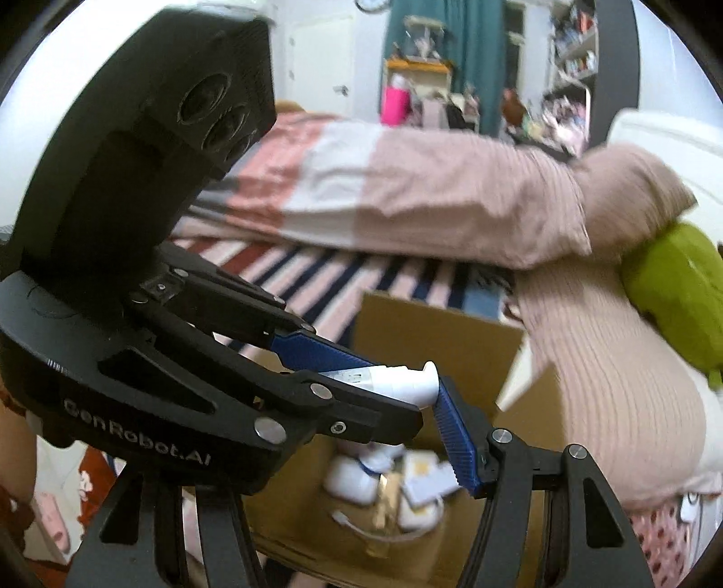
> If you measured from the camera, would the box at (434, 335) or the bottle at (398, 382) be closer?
the bottle
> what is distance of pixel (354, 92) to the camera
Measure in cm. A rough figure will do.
237 cm
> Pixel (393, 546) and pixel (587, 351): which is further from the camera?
pixel (587, 351)
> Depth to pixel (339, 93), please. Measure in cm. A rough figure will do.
244 cm
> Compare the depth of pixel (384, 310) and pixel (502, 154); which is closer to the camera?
pixel (384, 310)
